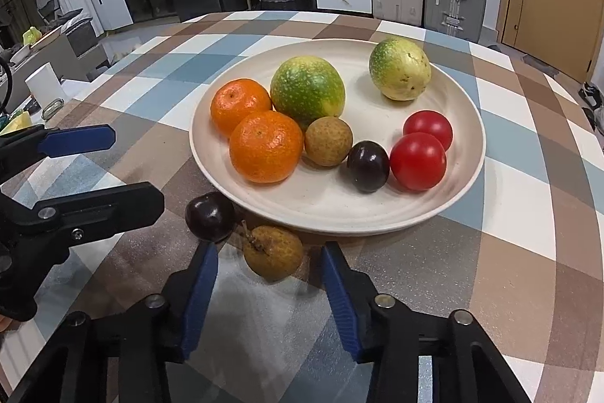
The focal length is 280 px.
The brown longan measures 28 mm across.
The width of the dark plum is 26 mm.
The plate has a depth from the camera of 140 mm.
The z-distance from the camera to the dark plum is 134 mm.
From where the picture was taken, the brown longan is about 113 mm away.
